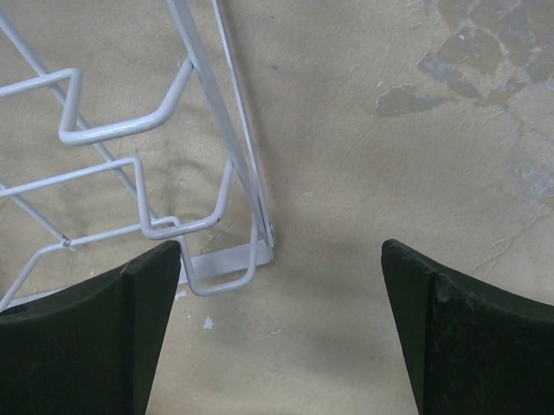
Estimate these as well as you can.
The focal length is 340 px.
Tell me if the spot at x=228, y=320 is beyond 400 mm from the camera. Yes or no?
No
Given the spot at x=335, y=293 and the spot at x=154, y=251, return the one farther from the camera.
Given the spot at x=335, y=293 and the spot at x=154, y=251, the farther one from the lens is the spot at x=335, y=293.
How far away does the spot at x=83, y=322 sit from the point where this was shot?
The camera is separated from the spot at x=83, y=322 by 78 mm.
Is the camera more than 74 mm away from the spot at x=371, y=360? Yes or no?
Yes
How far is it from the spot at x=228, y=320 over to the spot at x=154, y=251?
The Euclidean distance from the spot at x=228, y=320 to the spot at x=154, y=251 measures 72 mm.
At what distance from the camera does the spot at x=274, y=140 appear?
The depth of the spot at x=274, y=140 is 168 mm.
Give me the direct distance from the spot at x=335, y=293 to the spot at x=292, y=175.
The direct distance between the spot at x=335, y=293 and the spot at x=292, y=175 works out to 66 mm.
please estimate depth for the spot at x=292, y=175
The estimated depth of the spot at x=292, y=175 from the camera is 170 mm.
